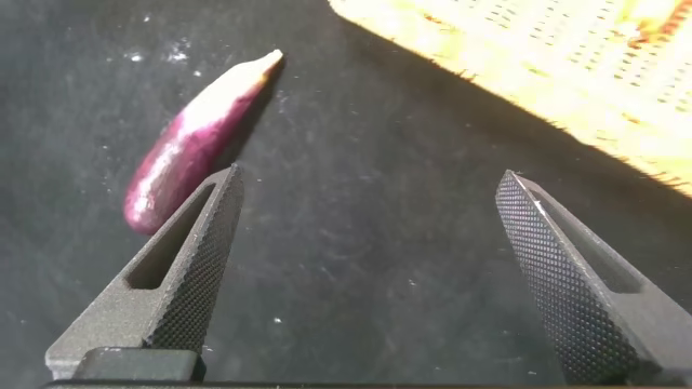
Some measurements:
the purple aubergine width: 4.2 centimetres.
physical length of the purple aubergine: 15.7 centimetres.
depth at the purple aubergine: 25.7 centimetres.
